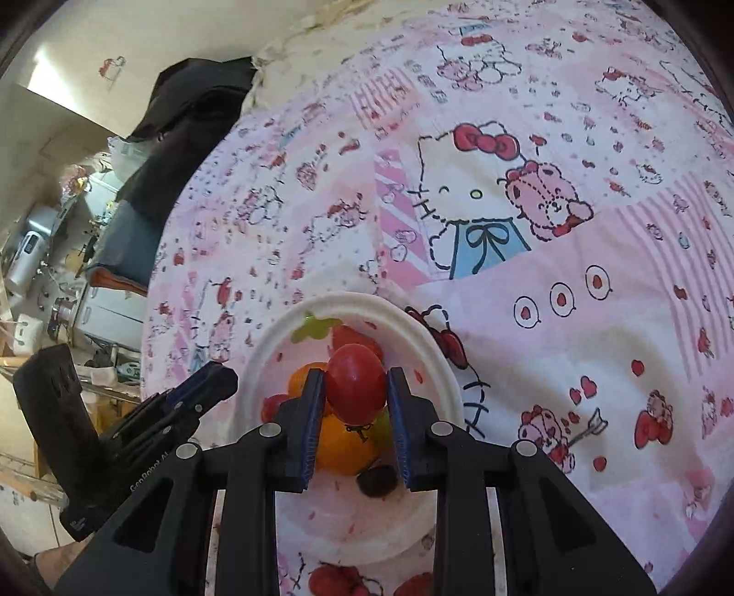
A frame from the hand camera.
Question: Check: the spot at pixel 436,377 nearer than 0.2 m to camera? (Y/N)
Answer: Y

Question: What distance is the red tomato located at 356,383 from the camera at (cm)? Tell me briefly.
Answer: The camera is separated from the red tomato located at 356,383 by 10.8 cm.

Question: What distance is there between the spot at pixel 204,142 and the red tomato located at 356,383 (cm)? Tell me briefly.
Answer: From the spot at pixel 204,142 to the red tomato located at 356,383 it is 92.7 cm.

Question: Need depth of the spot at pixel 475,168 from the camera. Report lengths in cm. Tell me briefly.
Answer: The distance from the camera to the spot at pixel 475,168 is 16.9 cm.

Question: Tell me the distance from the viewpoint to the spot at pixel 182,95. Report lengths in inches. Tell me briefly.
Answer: From the lens, the spot at pixel 182,95 is about 26.6 in away.

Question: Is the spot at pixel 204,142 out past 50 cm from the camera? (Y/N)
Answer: Y

